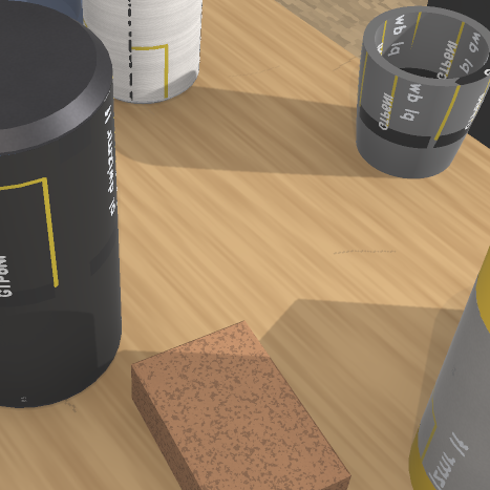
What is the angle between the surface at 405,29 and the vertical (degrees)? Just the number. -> 4
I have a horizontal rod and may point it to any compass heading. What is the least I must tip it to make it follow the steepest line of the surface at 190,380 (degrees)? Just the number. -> 0
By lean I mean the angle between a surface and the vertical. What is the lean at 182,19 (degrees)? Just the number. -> 0
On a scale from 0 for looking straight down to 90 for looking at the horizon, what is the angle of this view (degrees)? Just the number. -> 43
